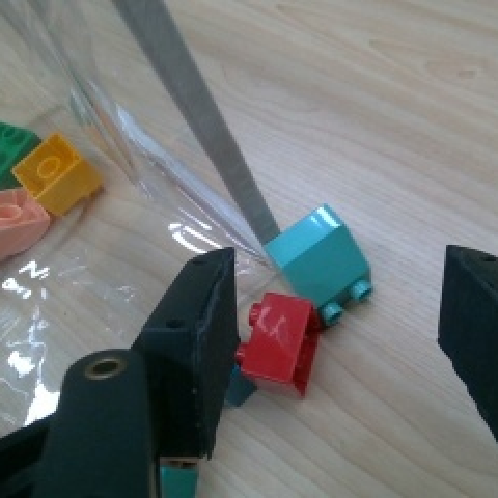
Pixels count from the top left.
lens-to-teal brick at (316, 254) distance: 7.0 in
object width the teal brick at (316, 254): 1.2 in
